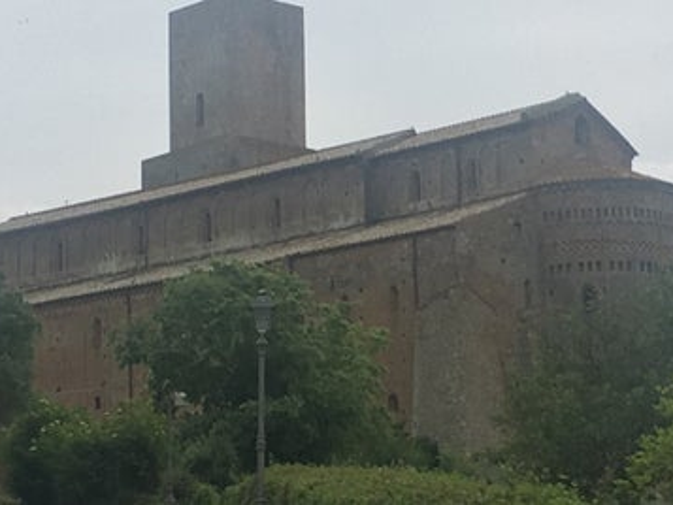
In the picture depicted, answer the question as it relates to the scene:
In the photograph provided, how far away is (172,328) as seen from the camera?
45.9m

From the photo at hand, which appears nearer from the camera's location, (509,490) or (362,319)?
(509,490)

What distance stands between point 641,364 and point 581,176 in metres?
12.3

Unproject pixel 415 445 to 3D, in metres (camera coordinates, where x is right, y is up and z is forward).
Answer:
(1.88, -4.59, 50.94)

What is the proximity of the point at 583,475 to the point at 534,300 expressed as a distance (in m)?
11.8

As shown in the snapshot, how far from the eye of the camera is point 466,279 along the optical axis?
56218 millimetres

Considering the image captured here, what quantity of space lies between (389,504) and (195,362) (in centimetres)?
1305

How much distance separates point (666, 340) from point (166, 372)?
10.8 m

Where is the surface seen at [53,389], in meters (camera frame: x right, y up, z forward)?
(-8.85, -4.28, 67.41)

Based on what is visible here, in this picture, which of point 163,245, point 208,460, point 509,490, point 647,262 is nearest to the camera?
point 509,490

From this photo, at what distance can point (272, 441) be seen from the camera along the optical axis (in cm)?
4348

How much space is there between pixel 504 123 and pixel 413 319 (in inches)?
277

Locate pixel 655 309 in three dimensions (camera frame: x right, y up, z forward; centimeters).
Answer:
(701, -126, 4704)

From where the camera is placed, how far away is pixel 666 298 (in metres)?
47.1

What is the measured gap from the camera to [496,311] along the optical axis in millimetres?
56762

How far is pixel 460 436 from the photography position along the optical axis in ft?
181

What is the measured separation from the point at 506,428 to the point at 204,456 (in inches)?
400

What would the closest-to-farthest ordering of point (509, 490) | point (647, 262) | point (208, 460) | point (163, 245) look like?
point (509, 490) < point (208, 460) < point (647, 262) < point (163, 245)

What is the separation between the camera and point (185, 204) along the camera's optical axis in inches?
2712

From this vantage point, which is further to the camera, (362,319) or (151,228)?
(151,228)

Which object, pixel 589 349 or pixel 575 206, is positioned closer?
pixel 589 349

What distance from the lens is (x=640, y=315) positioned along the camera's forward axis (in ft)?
155

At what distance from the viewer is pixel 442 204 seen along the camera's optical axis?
202ft
